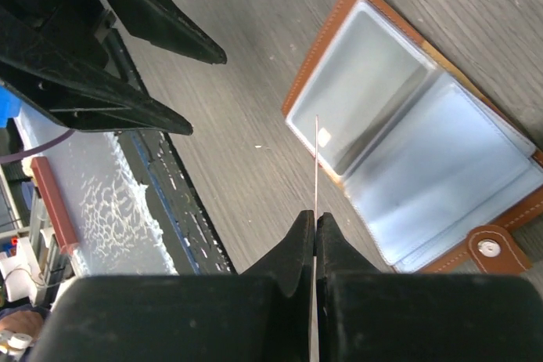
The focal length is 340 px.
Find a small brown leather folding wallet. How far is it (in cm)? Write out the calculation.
Location: (446, 179)
Edge pixels: (308, 53), (527, 268)
Apparent size = sqrt((527 - 308)^2 + (268 - 53)^2) = 307 px
True size ≈ 17.1 cm
Distance = focal length * true size / apparent size = 340 * 17.1 / 307 = 18.9 cm
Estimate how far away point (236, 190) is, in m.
0.312
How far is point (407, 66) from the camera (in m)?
0.178
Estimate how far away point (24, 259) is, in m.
0.858
